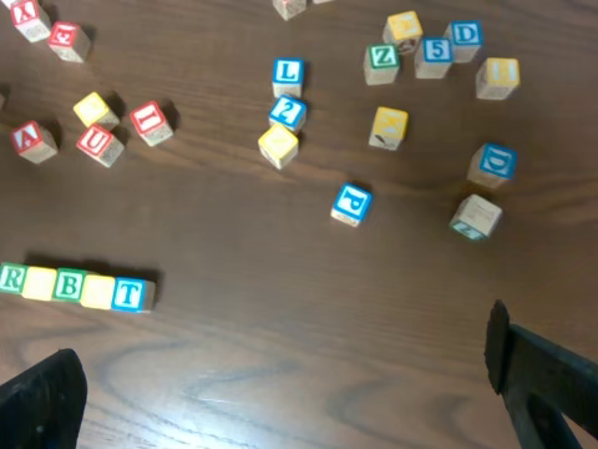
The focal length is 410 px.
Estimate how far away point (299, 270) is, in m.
0.408
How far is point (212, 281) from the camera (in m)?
0.410
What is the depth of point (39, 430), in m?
0.082
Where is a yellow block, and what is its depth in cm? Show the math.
Position in the image: (42, 276)
Edges: (35, 299), (43, 268)
Size in pixels = √((43 - 35)² + (299 - 268)²) = 32 px
Physical size ≈ 3.1 cm
Distance = focal length · physical size / size in pixels = 410 · 3.1 / 32 = 39.7 cm
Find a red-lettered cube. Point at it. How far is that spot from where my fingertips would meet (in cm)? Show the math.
Where the fingertips would meet: pixel (274, 371), depth ≈ 9.5 cm
Red-lettered cube: pixel (100, 145), depth ≈ 41.8 cm
Forward = object depth - fingertip depth = 41.8 - 9.5 = 32.3 cm
Right of the fingertips ≈ -18.1 cm
Down from the fingertips ≈ -11.5 cm
Total distance = √(forward² + right² + down²) = √(32.3² + (-18.1)² + (-11.5)²) = 38.8 cm
